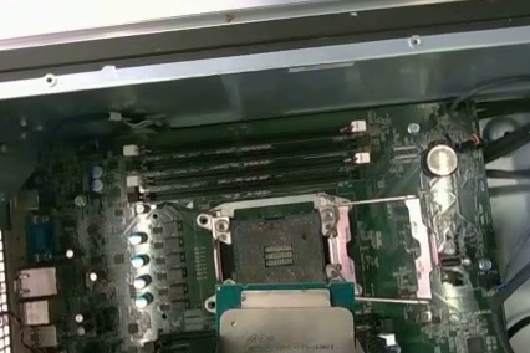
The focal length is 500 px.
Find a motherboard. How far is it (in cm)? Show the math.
Position in the image: (151, 215)
Edge pixels: (24, 269), (496, 254)
Apparent size = sqrt((496 - 24)^2 + (269 - 254)^2) = 472 px
Physical size: about 30.1 cm
Distance from the camera = focal length * physical size / apparent size = 500 * 30.1 / 472 = 31.9 cm
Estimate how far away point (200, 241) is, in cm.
32.7
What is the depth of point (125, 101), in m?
0.264
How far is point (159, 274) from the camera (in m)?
0.325
